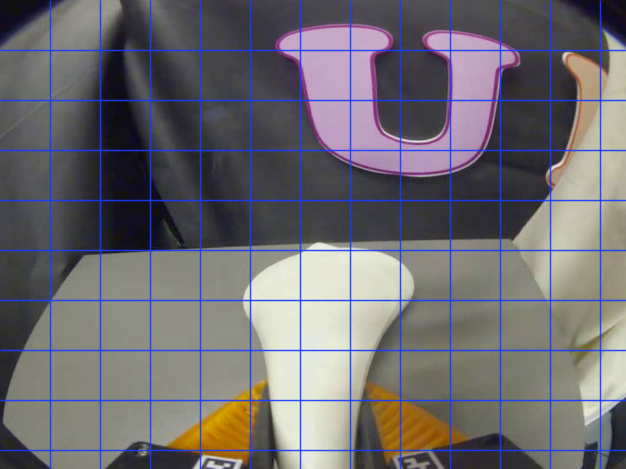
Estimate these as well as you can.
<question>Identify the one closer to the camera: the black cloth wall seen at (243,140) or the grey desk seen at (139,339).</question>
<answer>the grey desk</answer>
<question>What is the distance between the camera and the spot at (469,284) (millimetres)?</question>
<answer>204 millimeters</answer>
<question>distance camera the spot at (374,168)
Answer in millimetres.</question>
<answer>479 millimeters</answer>
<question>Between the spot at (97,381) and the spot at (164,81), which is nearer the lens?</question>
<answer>the spot at (97,381)</answer>
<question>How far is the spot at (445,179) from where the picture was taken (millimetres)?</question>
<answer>471 millimeters</answer>
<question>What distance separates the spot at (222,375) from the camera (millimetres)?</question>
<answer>167 millimeters</answer>
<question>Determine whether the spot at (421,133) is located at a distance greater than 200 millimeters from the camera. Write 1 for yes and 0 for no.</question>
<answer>1</answer>
